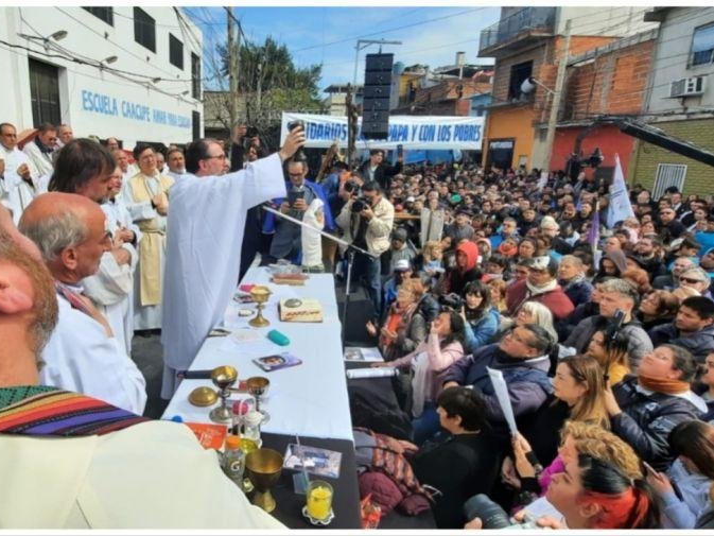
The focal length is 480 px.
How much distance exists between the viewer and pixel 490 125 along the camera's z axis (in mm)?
22353

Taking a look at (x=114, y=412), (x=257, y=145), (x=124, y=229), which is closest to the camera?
(x=114, y=412)

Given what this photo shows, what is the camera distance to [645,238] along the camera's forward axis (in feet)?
18.2

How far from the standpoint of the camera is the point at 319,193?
5.79 m

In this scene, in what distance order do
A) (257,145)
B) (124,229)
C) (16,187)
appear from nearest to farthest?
(124,229) → (16,187) → (257,145)

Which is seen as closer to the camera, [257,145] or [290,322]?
[290,322]

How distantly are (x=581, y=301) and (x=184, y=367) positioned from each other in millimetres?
3315

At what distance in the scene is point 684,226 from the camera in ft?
25.3

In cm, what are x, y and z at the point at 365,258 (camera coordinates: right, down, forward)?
(12, -13, 663)

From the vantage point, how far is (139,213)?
4.44m

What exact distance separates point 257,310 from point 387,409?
115 cm

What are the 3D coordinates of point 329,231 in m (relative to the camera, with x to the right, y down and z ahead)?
(-0.35, -0.46, 6.17)

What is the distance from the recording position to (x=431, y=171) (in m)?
20.5

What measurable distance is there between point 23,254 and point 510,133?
2178 cm

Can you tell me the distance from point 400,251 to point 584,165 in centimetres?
1035

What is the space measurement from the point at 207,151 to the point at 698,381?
310cm

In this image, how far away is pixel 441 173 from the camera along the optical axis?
20161mm

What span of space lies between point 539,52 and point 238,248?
776 inches

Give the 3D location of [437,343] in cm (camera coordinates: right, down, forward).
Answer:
(57, 53, 341)

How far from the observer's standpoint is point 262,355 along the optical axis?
250 cm

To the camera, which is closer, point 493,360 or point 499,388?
point 499,388

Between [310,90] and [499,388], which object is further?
[310,90]

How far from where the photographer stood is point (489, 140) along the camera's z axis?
2239 cm
